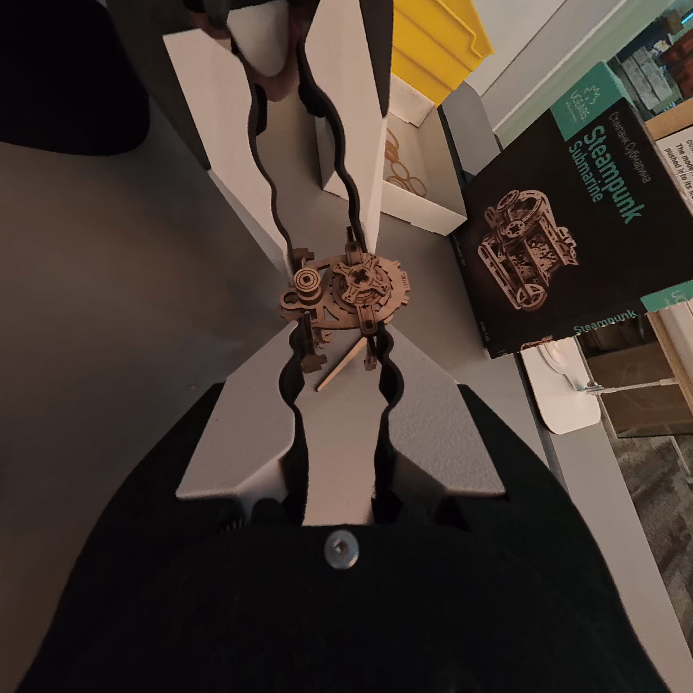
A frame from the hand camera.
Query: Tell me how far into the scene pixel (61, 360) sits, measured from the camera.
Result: Around 13.9 cm.
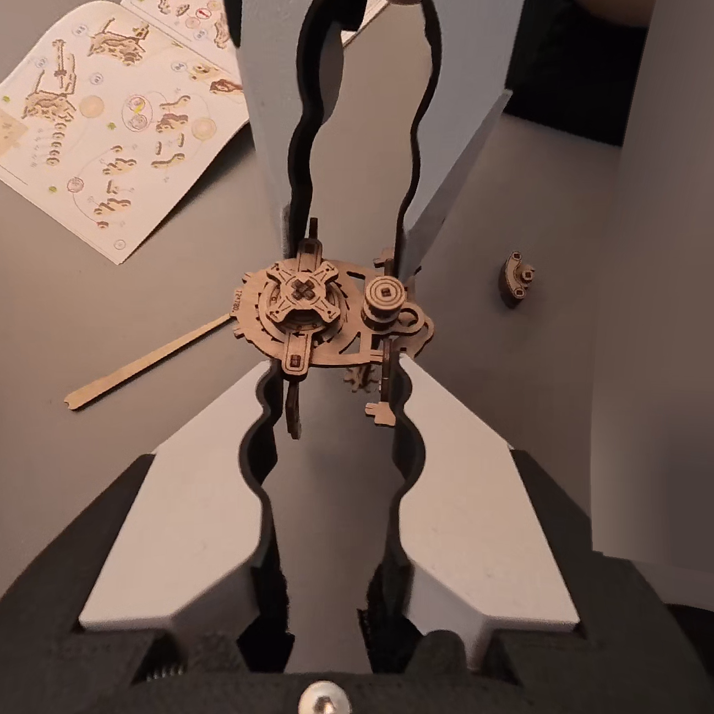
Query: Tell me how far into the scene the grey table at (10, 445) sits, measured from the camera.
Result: Around 21.3 cm.
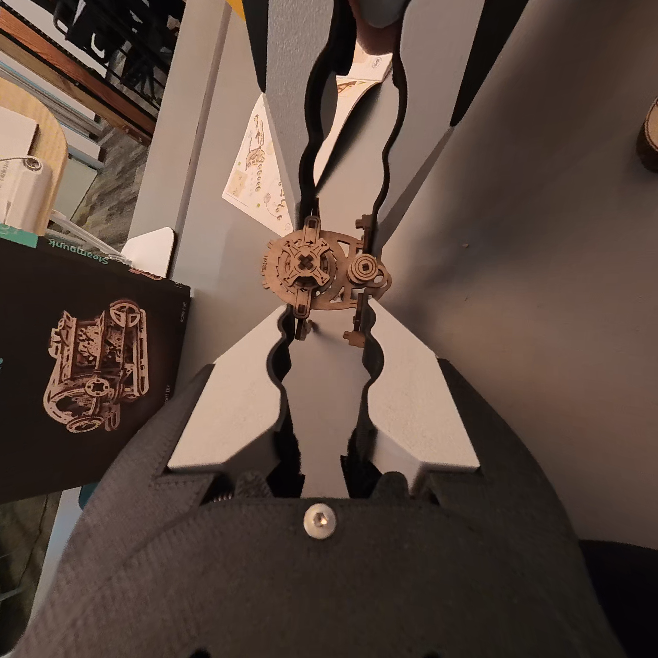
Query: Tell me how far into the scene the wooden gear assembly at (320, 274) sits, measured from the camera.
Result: Around 13.7 cm.
